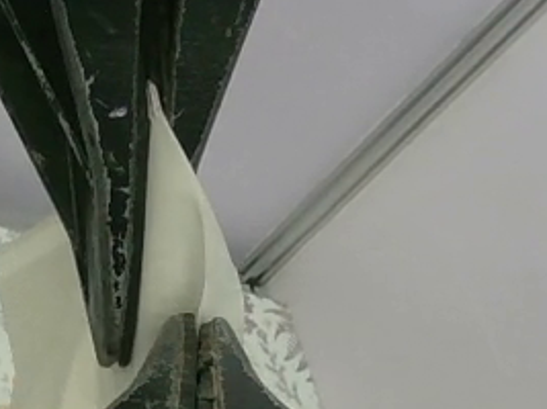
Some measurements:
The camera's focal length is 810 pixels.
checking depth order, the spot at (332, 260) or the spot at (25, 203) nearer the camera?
the spot at (25, 203)
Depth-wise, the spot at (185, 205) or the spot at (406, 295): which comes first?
the spot at (185, 205)
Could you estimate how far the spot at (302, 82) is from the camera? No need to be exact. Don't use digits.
eighty-nine centimetres
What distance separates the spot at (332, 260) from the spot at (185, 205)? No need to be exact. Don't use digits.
eighty-eight centimetres
